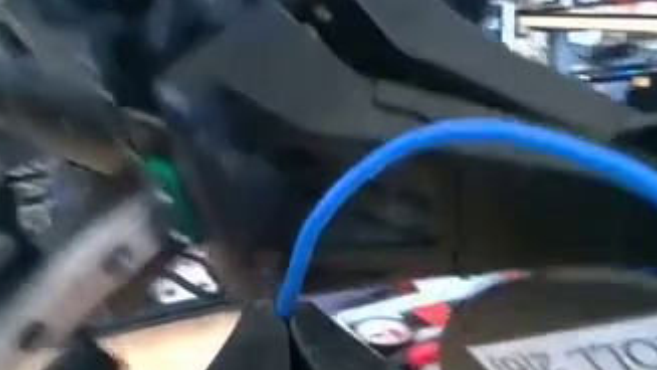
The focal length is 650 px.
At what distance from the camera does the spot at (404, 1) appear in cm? 13.0
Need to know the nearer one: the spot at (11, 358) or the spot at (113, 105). spot at (11, 358)
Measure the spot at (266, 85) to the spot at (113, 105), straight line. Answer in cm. 3.4
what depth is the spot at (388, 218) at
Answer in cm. 12.1
